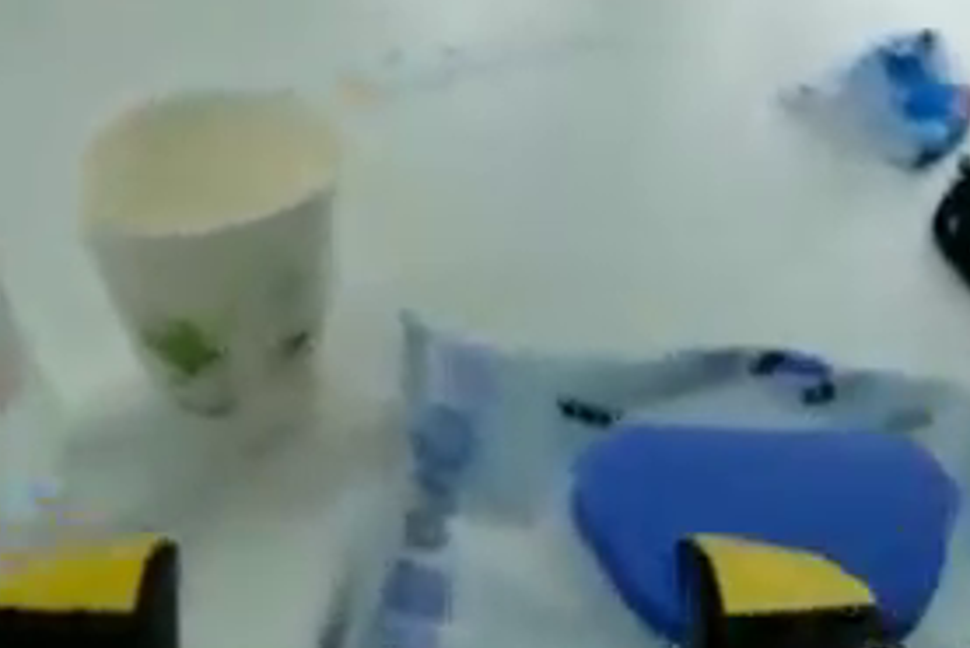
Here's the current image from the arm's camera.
- the cup grasp width: 0.054 metres
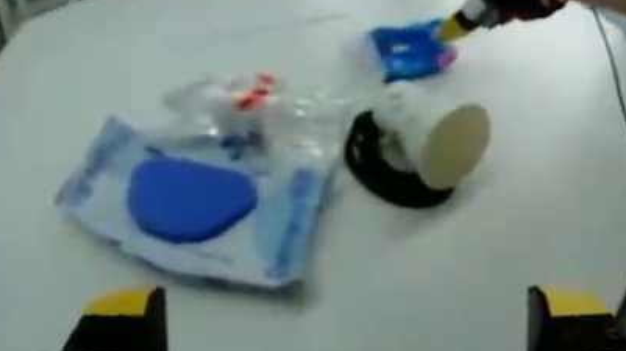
- the white paper cup grasp width: 0.052 metres
